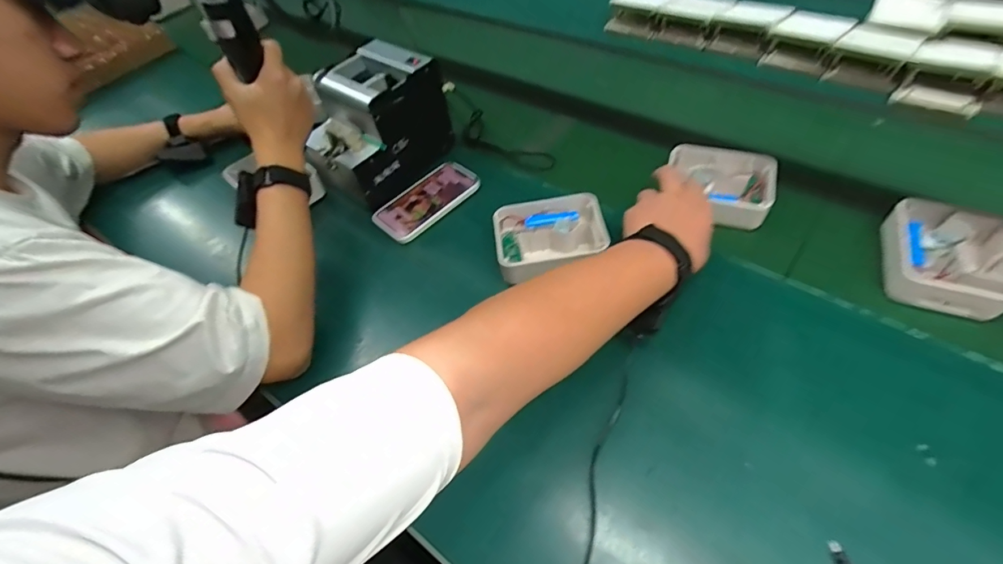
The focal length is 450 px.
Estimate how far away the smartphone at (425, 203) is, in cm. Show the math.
Edges: (385, 233), (469, 170)
True size across the line of sight ≈ 15.1 cm
Apparent size = sqrt((469 - 385)^2 + (233 - 170)^2) = 105 px
Distance from the camera = focal length * true size / apparent size = 450 * 15.1 / 105 = 64.7 cm
